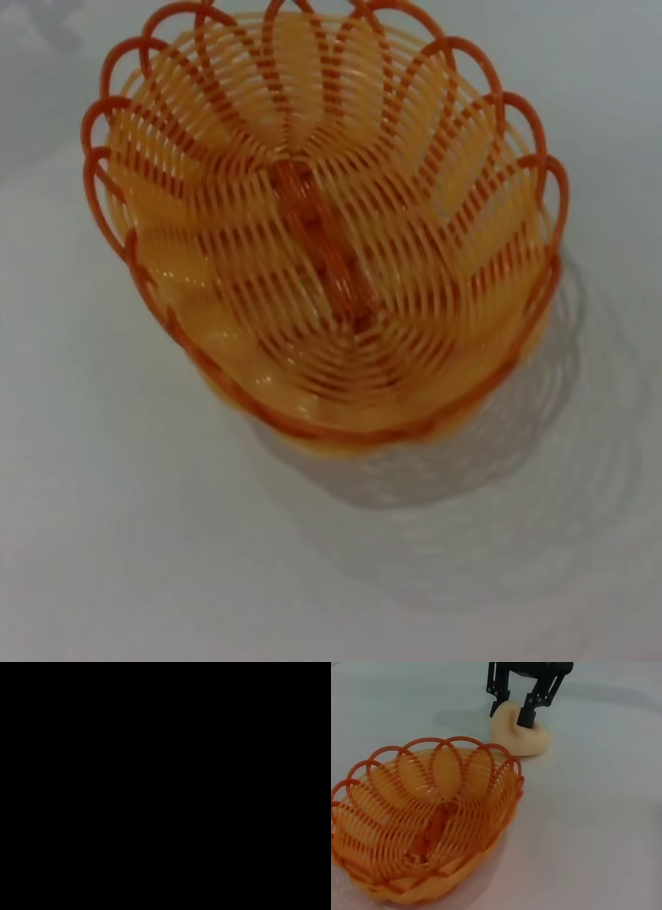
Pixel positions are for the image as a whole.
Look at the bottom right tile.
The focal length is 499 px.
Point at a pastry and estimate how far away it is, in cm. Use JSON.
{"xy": [529, 739], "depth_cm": 49.1}
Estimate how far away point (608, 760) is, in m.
0.49
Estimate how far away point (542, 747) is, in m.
0.50
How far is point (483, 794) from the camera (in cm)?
41.9
